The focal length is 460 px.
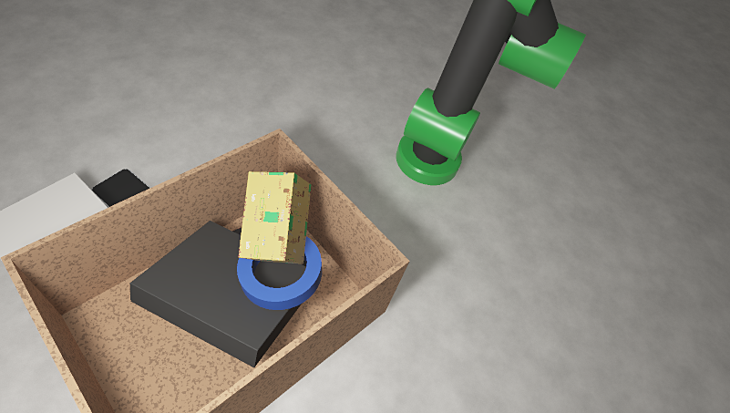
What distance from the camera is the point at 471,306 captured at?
31.38 inches

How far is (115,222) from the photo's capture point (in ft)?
2.032

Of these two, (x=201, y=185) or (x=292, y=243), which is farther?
(x=201, y=185)

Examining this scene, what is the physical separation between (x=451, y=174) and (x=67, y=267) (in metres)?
0.671

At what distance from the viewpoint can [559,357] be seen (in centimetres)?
76.8

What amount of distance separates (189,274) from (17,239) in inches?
10.28

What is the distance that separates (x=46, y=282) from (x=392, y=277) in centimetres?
46.0

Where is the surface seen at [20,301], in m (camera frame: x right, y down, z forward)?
(-0.511, 0.141, 0.679)

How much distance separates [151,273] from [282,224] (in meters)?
0.201

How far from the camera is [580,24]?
1438mm

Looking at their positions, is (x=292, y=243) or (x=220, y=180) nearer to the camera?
(x=292, y=243)

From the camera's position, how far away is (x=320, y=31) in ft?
3.932

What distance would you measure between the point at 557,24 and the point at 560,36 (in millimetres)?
23

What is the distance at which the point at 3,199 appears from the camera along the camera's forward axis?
0.772 metres

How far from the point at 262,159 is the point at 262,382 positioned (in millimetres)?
354

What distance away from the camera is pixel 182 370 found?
657 millimetres

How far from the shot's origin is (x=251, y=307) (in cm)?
62.0

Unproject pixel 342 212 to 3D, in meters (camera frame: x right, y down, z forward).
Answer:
(-0.035, 0.010, 0.695)

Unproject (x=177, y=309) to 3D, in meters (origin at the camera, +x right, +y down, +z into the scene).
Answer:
(-0.241, 0.132, 0.591)

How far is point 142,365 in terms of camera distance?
25.70 inches
